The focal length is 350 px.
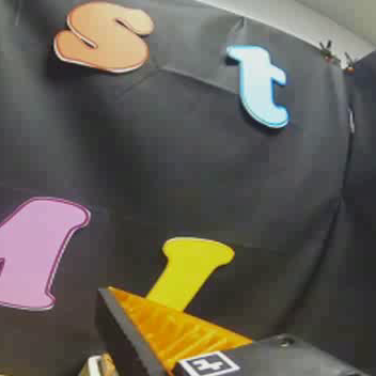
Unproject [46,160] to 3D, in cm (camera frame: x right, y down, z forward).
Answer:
(-28.4, -6.5, 66.9)

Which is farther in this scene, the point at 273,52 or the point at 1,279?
the point at 273,52

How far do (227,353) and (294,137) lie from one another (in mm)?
910

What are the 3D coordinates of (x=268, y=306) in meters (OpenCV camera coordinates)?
(0.258, 0.349, 0.924)

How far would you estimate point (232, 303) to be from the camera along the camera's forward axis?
86.8cm

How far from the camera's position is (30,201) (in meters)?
0.656

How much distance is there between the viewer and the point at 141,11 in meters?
0.774

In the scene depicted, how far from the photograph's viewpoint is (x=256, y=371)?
0.087 metres

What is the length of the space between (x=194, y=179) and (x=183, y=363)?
0.725 meters

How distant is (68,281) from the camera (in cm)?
69.2

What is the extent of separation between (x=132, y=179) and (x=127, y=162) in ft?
0.138

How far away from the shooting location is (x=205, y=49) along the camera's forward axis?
837 millimetres

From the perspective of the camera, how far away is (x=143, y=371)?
0.299ft

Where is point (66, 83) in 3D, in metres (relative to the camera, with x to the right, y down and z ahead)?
(-0.240, -0.254, 0.689)

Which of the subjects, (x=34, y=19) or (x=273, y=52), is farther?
(x=273, y=52)

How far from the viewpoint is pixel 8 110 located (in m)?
0.635

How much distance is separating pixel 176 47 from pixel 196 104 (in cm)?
16.2

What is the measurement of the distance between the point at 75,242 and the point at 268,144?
1.798 ft

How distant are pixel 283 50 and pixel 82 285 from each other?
0.886m

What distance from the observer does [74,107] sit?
27.28 inches

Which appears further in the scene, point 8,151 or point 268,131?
point 268,131
